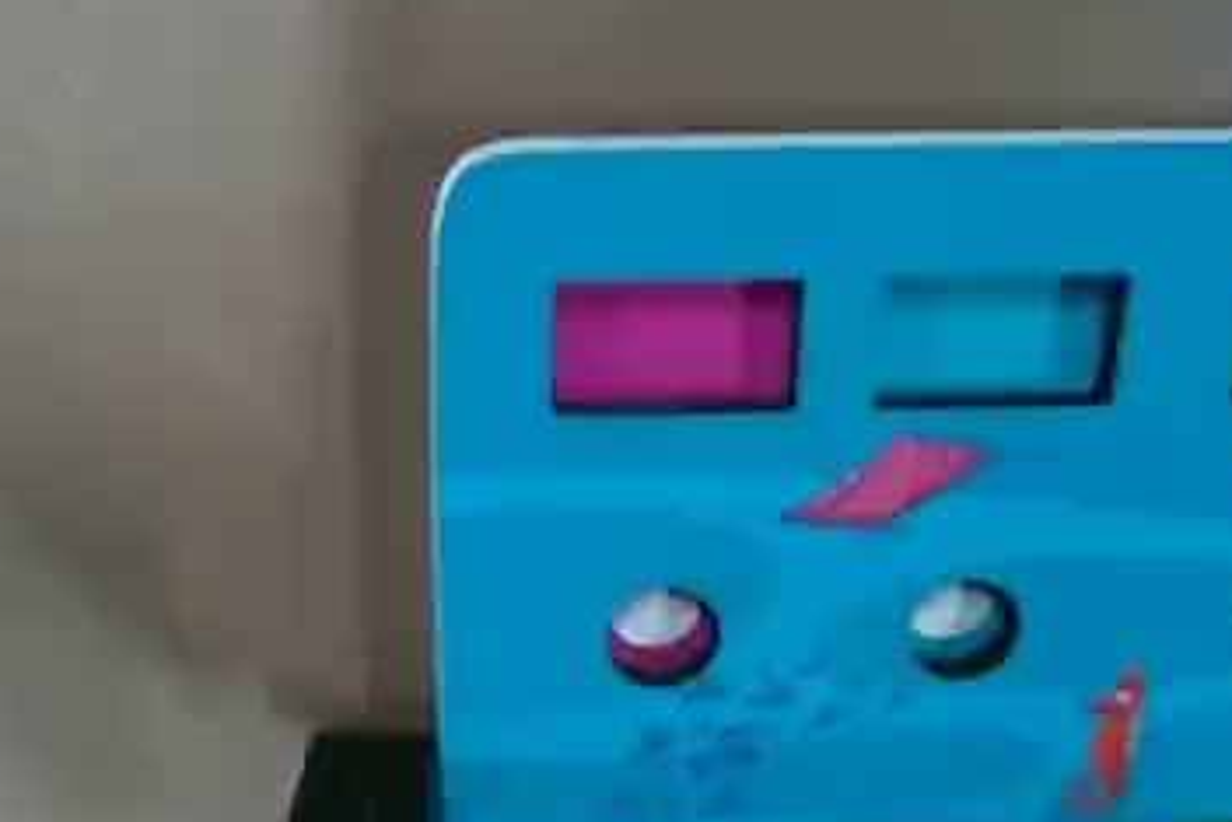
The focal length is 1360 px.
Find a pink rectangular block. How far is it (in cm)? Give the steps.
Position in the image: (673, 341)
Edge pixels: (553, 348), (795, 344)
Apparent size = √((795 − 553)² + (348 − 344)²) = 242 px
True size ≈ 2.5 cm
Depth = focal length × true size ÷ apparent size = 1360 × 2.5 ÷ 242 = 14.0 cm
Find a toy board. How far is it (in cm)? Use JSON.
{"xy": [999, 557], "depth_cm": 14.7}
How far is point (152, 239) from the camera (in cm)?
13.7
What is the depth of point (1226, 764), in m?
0.155
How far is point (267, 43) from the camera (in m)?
0.132
